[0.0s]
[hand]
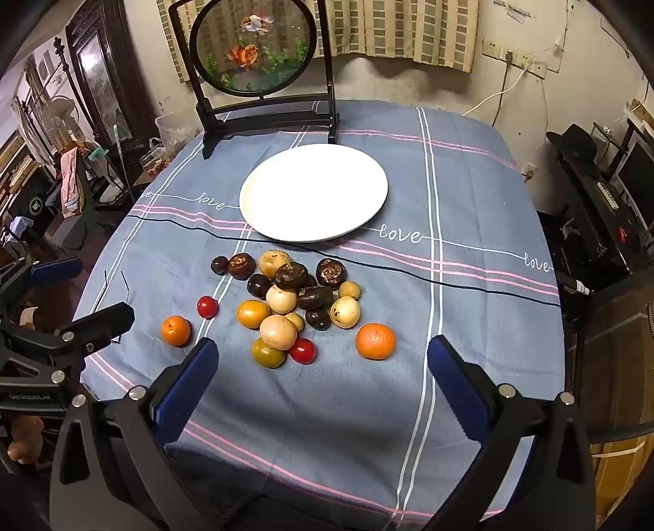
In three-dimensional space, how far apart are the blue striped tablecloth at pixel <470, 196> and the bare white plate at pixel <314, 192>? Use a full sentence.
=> Measured point to point, the blue striped tablecloth at pixel <470, 196> and the bare white plate at pixel <314, 192> are 0.291m apart.
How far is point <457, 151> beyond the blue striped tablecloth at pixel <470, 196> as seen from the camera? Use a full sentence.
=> Point <457, 151> is more remote from the camera than the blue striped tablecloth at pixel <470, 196> by 0.068m.
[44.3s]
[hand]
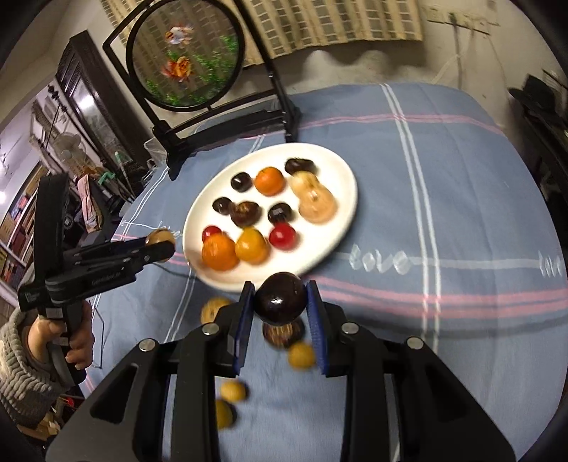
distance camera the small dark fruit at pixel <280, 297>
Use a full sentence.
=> Along the camera's viewing axis, the small dark fruit at pixel <280, 297> is 0.109m out.
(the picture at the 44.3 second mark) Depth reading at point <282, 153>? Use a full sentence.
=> Along the camera's viewing axis, point <282, 153> is 0.353m out.
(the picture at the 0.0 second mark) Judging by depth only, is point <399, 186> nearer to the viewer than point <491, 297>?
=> no
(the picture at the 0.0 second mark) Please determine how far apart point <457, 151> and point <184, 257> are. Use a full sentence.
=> The distance of point <457, 151> from point <184, 257> is about 0.599m.
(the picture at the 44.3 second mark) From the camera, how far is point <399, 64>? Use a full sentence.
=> Point <399, 64> lies at roughly 0.650m from the camera.
